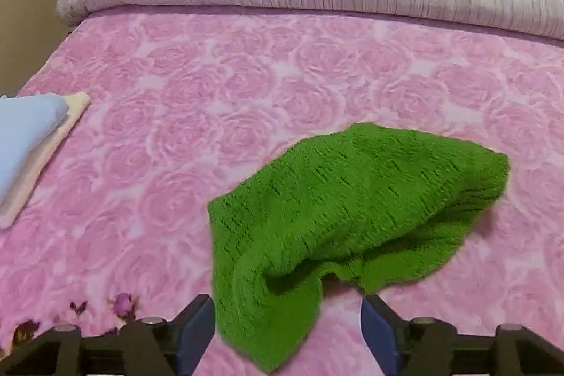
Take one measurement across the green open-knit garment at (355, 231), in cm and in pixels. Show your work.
Real span ≈ 22.0 cm
Endpoints: (299, 141), (388, 284)
Span in pixels = √((388 - 299)² + (284 - 141)²) = 168 px
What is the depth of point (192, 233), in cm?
55.7
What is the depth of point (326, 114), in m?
0.668
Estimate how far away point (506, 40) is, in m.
0.752
